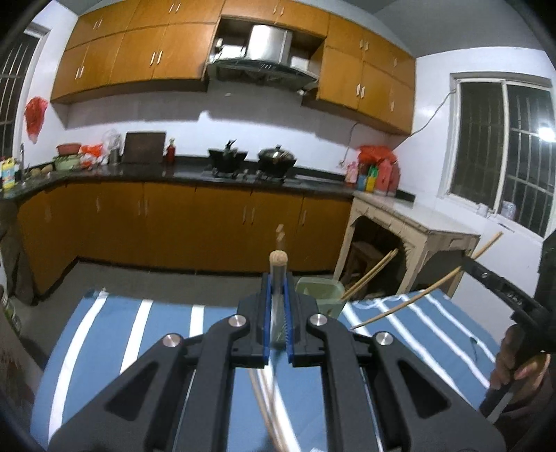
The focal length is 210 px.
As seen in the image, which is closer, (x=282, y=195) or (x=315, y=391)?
(x=315, y=391)

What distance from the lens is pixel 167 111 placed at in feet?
5.066

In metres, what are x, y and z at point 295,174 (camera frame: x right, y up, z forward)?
(0.170, 0.509, 2.039)

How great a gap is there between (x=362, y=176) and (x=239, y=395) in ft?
7.064

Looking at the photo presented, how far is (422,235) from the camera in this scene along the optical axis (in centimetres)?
91.5

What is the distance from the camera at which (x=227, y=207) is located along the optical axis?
1.441m

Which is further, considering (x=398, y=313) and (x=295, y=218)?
(x=295, y=218)

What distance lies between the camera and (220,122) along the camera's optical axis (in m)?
1.711

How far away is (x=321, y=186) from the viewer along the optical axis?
5.633 ft

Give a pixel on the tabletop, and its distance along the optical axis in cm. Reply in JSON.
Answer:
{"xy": [271, 405], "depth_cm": 26.9}

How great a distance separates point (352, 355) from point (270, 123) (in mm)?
2026

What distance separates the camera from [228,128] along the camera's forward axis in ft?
5.733

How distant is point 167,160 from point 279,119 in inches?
43.19

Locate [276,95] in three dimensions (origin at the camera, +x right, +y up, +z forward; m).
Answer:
(-0.016, 1.229, 1.728)

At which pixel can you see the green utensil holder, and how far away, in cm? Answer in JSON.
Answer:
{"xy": [321, 290], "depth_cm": 41.4}

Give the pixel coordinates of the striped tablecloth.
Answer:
(104, 334)

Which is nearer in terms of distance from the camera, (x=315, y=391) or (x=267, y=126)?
(x=315, y=391)

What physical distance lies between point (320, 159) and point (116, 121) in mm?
2104

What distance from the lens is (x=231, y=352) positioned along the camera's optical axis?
64 mm

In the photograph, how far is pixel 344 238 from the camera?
1.678m
